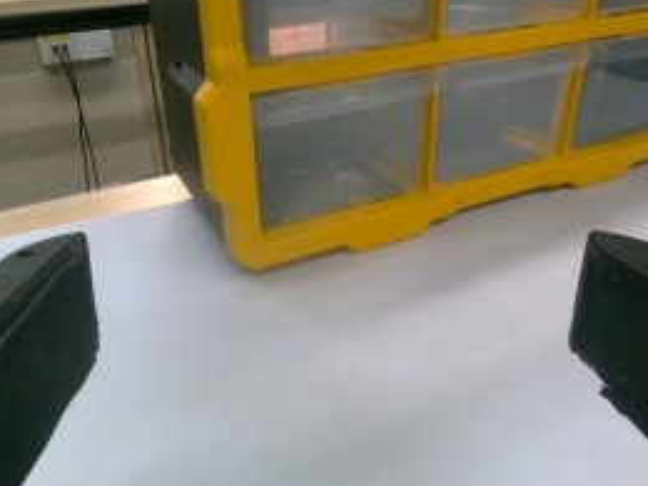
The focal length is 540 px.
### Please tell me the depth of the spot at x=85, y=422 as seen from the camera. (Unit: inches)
I'd say 8.8 inches.

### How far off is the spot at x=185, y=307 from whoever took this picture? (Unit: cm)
About 29.2 centimetres.

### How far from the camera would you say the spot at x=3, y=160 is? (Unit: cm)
I'd say 118.9 centimetres.

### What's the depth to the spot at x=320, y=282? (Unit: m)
0.313 metres or so.

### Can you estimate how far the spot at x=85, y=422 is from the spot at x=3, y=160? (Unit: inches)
The distance is about 46.8 inches.

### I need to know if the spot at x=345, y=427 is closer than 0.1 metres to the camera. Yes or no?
No.

